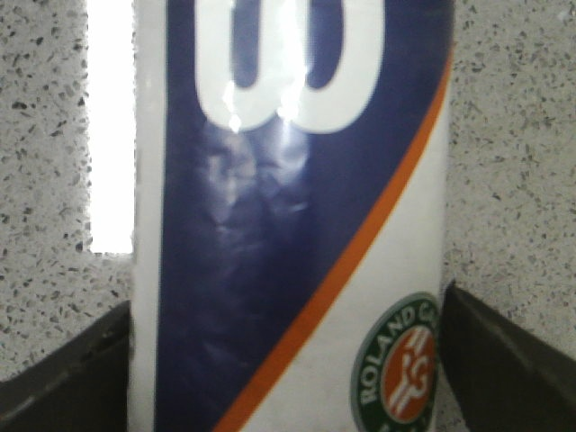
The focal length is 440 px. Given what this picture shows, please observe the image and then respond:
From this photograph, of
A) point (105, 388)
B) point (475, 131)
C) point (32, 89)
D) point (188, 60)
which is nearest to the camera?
point (188, 60)

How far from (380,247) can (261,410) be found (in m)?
0.03

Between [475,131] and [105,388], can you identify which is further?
[475,131]

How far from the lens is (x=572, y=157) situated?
0.16 meters

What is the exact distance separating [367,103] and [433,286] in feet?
0.11

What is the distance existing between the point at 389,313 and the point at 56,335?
110mm

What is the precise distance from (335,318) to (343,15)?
0.05 metres

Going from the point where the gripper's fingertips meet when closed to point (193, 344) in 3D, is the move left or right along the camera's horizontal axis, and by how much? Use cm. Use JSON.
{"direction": "left", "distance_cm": 1.8}

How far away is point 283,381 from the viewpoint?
0.233ft

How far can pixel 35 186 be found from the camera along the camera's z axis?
13.5 cm

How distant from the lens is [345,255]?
0.233 feet

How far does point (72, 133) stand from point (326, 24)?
0.323 ft

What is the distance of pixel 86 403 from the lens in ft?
0.27

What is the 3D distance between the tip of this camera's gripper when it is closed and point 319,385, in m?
0.04

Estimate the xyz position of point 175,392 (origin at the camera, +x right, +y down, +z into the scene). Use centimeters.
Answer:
(-1.8, 3.1, 7.3)

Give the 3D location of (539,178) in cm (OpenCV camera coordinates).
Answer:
(9.2, -1.0, 16.2)

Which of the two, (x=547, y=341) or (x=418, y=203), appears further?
(x=547, y=341)

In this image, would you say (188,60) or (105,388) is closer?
(188,60)

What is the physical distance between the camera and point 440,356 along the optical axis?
11.5cm

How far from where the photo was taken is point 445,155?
7.8cm

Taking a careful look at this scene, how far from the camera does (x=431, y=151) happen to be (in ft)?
0.25

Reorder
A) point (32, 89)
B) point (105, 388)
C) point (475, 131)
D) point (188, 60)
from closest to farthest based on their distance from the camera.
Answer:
point (188, 60) → point (105, 388) → point (32, 89) → point (475, 131)

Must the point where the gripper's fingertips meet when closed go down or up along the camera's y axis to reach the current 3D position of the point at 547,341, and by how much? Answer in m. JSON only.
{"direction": "down", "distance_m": 0.018}

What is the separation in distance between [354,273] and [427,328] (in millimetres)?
19

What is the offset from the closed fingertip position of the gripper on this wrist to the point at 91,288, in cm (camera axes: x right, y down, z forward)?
(-6.3, -0.6, 2.2)

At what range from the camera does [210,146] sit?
2.71 inches

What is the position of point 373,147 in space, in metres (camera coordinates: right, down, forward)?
(0.014, -0.009, 0.071)
